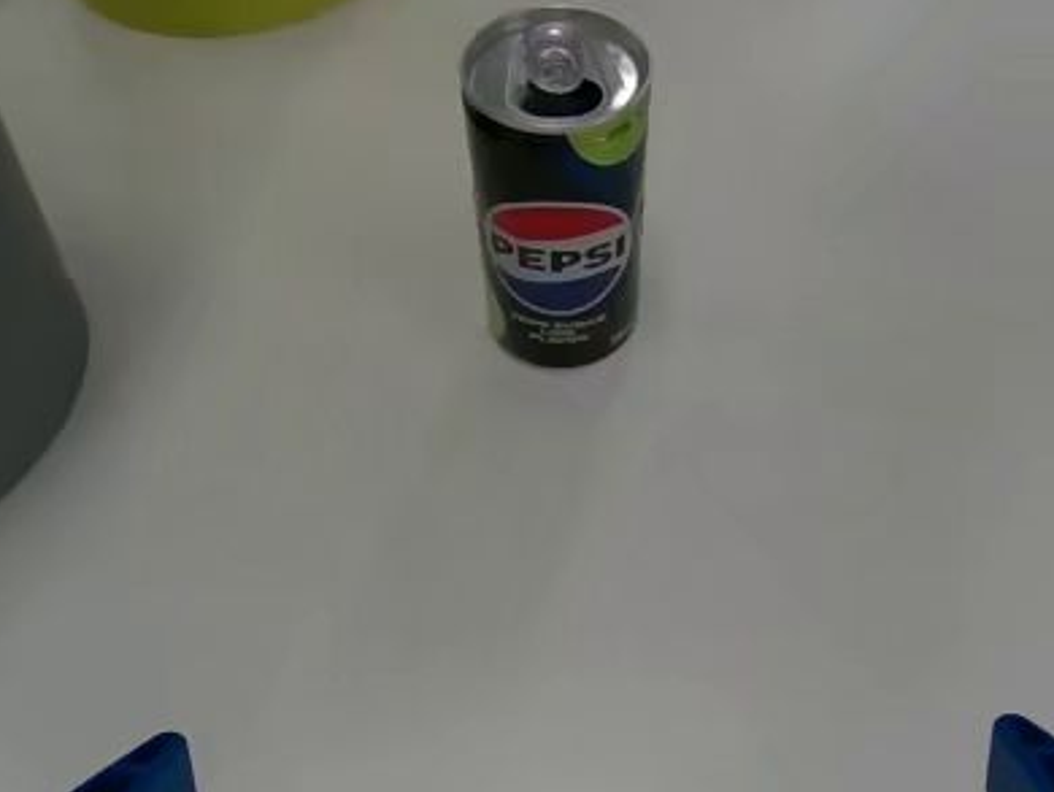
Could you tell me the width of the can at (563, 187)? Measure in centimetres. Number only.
4.8
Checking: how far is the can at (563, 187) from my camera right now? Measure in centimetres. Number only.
29.0
